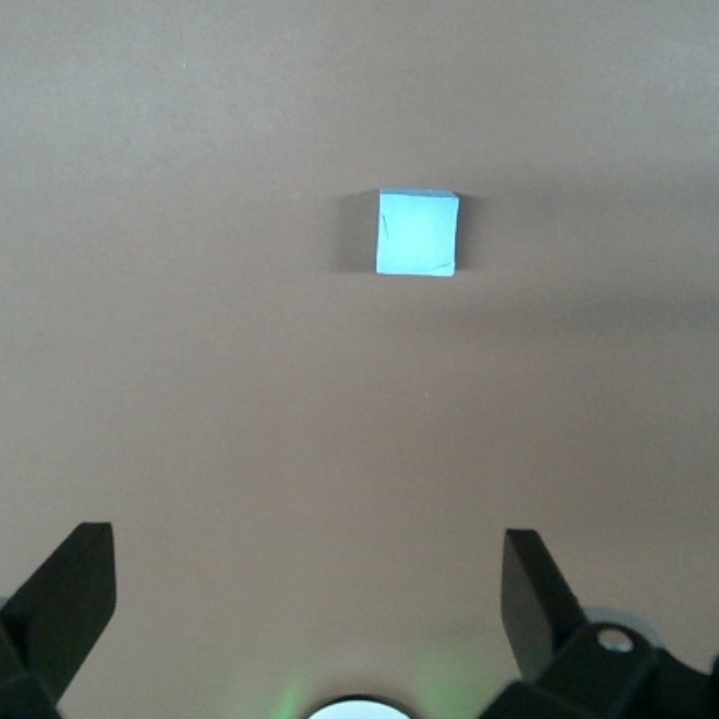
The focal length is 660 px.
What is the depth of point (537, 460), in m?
0.601
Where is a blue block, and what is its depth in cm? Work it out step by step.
Location: (416, 234)
Opposite edges: (379, 230), (456, 234)
Apparent span = sqrt((456 - 379)^2 + (234 - 230)^2) = 77 px
True span ≈ 5.8 cm
Depth = focal length * true span / apparent span = 660 * 5.8 / 77 = 49.7 cm
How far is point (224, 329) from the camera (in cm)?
58.1
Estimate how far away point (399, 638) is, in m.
0.651
